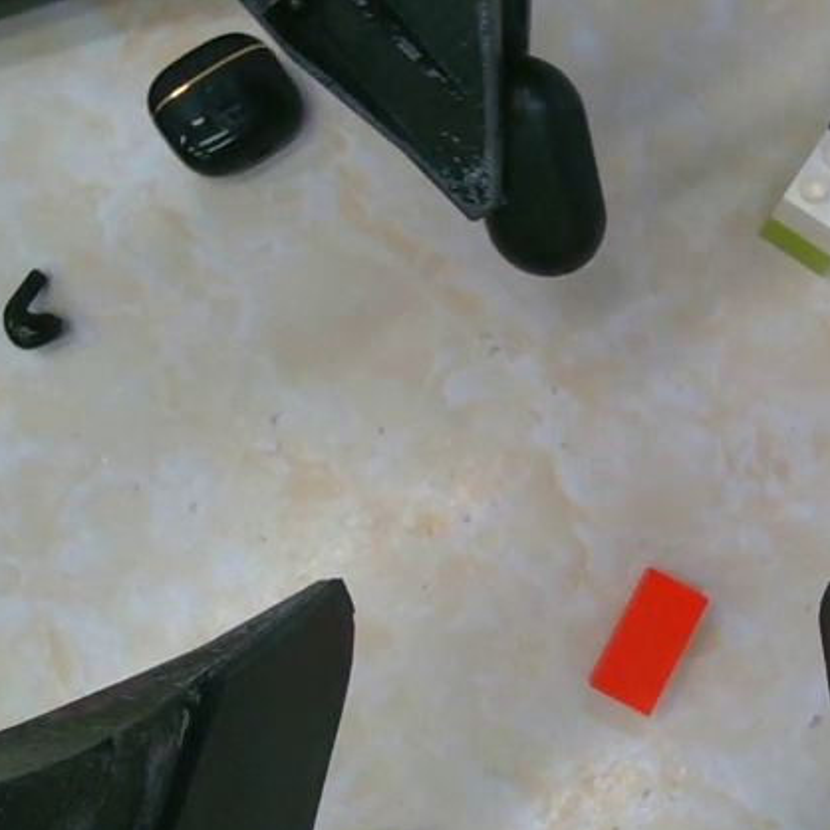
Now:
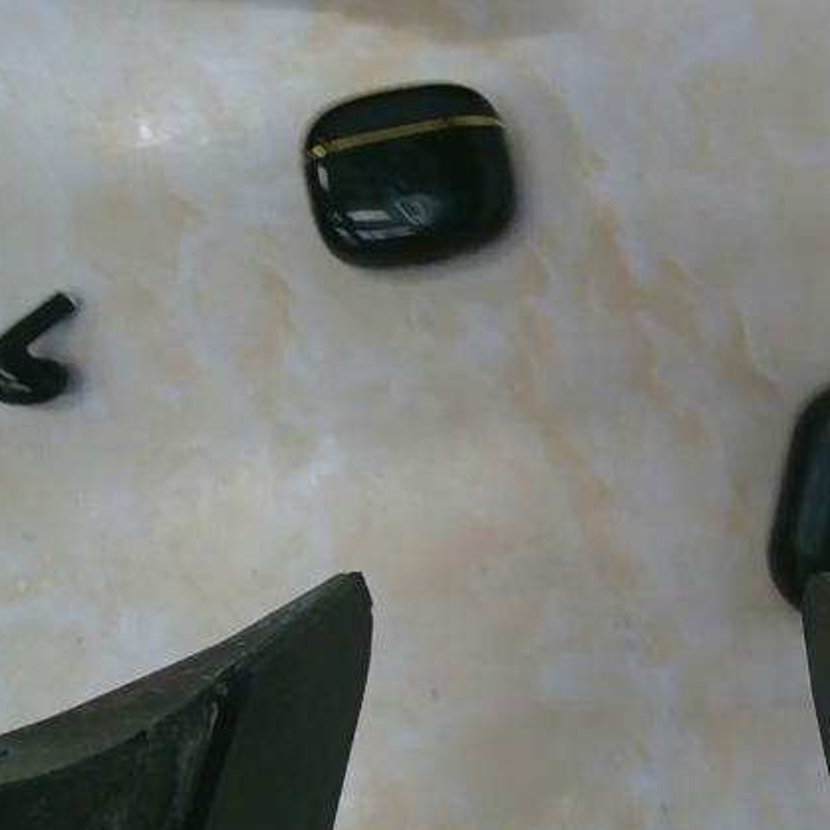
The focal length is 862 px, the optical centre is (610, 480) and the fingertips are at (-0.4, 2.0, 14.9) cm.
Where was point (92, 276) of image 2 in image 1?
[49, 255]
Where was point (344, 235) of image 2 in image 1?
[197, 154]
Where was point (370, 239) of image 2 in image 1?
[214, 150]
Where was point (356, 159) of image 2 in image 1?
[183, 98]
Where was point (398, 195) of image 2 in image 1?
[220, 111]
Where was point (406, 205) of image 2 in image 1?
[227, 114]
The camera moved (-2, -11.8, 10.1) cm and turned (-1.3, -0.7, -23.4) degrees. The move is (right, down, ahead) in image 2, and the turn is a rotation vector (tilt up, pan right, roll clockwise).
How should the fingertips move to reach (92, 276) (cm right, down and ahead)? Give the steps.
In image 1: (49, 255)
Lens distortion: small
Without the rotation = (49, 255) rotated by (1.3, 0.7, 23.4) degrees = (198, 33)
Disparity in y = 33 - 276 = -243 px
Pixels from centre = 33 - 480 = -447 px
Depth = (focal length * move down - pixels from centre * move ahead) / disparity = (862 * (-11.8) - (-447) * 10.1) / (-243) = (-10171.6 - (-4514.7)) / (-243) = -5656.9 / (-243) = 23.3 cm
Right of the camera ~ -14.1 cm
Down from the camera ~ -5.6 cm
From the fingertips = (right, down, depth) - fingertips = (-14.1, -5.6, 23.3) - (-0.4, 2.0, 14.9) = (-13.7, -7.6, 8.4) cm
Between the fingers? no
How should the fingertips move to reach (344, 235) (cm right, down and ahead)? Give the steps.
In image 1: (197, 154)
Lens distortion: small
Without the rotation = (197, 154) rotated by (1.3, 0.7, 23.4) degrees = (373, -3)
Disparity in y = -3 - 235 = -238 px
Pixels from centre = -3 - 480 = -483 px
Depth = (focal length * move down - pixels from centre * move ahead) / disparity = (862 * (-11.8) - (-483) * 10.1) / (-238) = (-10171.6 - (-4878.3)) / (-238) = -5293.3 / (-238) = 22.2 cm
Right of the camera = (x - centre x) * depth / focal length = (344 - 610) * 22.2 / 862 = -6.9 cm
Down from the camera = (y - centre y) * depth / focal length = (235 - 480) * 22.2 / 862 = -6.3 cm
From the fingertips = (right, down, depth) - fingertips = (-6.9, -6.3, 22.2) - (-0.4, 2.0, 14.9) = (-6.5, -8.3, 7.3) cm
Between the fingers? no
